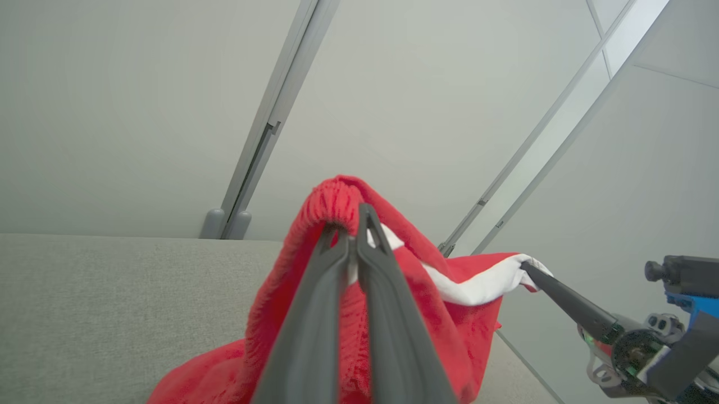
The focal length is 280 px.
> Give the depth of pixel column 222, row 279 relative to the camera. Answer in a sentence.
Relative to the camera, pixel column 222, row 279 sits at a depth of 36.5 centimeters.
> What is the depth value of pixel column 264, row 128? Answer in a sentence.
From the lens, pixel column 264, row 128 is about 63.5 centimeters away.
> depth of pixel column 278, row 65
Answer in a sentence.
Along the camera's viewing axis, pixel column 278, row 65 is 57.3 centimeters out.
